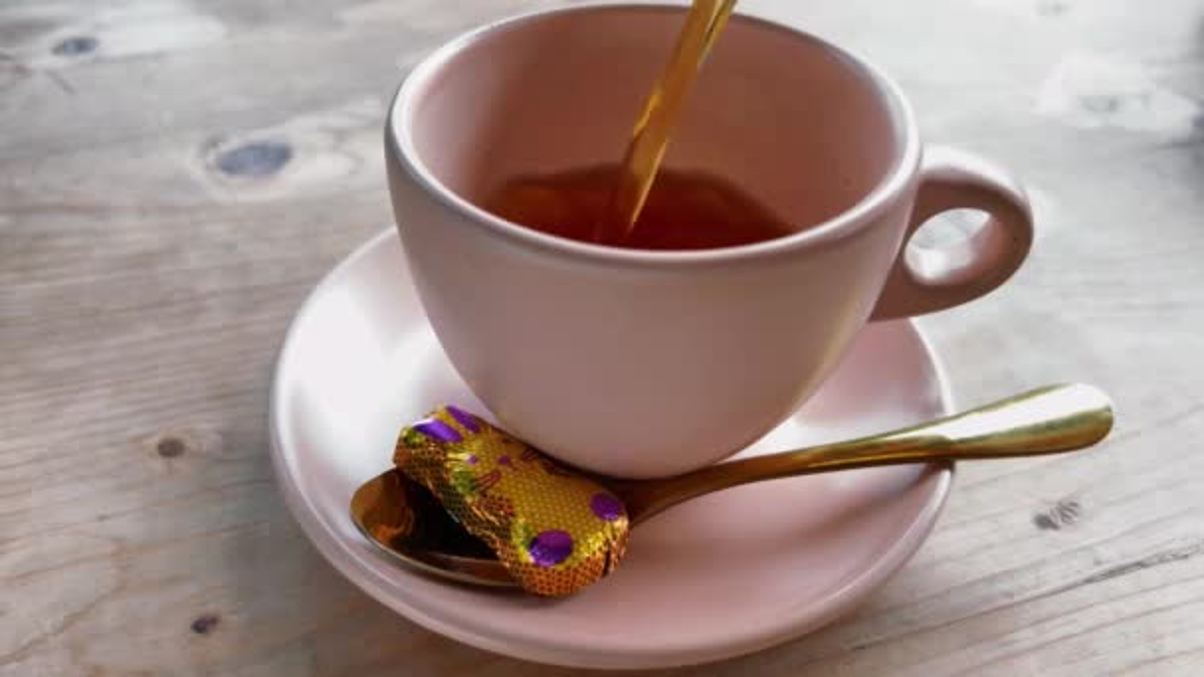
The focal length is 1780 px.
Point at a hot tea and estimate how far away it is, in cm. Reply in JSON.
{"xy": [658, 216], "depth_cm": 39.5}
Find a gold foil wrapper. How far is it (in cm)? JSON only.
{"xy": [517, 501], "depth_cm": 32.2}
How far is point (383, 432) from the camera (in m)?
0.354
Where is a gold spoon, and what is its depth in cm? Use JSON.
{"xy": [648, 497], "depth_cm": 33.9}
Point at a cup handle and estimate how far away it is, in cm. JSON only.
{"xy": [967, 254], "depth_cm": 36.1}
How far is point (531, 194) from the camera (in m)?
0.388
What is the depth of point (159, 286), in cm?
40.0
